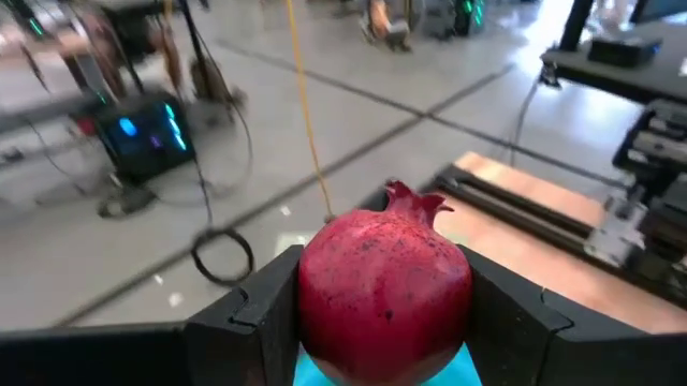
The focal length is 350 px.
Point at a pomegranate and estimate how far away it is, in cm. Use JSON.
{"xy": [385, 281], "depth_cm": 7.5}
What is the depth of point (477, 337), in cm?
8.5
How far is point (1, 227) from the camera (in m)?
1.95
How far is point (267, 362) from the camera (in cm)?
6.3
